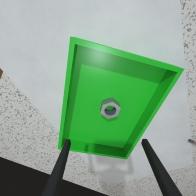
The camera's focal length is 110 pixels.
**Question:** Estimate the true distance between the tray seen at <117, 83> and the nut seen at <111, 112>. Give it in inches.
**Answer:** I'd say 2.2 inches.

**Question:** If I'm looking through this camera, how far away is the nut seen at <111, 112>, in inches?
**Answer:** Its depth is about 7.9 inches.

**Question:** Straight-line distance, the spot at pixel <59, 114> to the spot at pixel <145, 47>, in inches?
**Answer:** Around 7.4 inches.

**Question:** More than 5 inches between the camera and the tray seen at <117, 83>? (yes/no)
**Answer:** yes

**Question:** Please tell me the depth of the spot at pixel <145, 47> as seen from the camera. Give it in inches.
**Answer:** It's roughly 6.2 inches from the lens.

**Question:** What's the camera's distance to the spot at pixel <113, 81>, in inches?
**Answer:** Approximately 7.1 inches.

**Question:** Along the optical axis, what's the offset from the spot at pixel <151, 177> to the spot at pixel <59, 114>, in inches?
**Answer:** Approximately -4.9 inches.

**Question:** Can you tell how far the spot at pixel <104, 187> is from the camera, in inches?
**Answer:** Approximately 14.4 inches.

